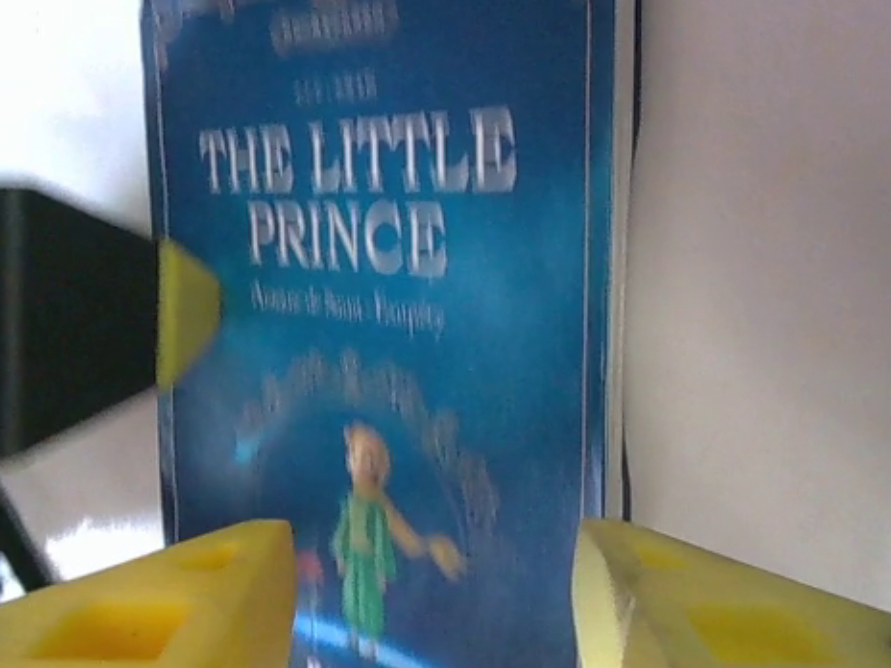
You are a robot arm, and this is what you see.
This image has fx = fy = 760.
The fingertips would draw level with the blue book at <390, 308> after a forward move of 3.4 inches.
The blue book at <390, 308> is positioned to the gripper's left.
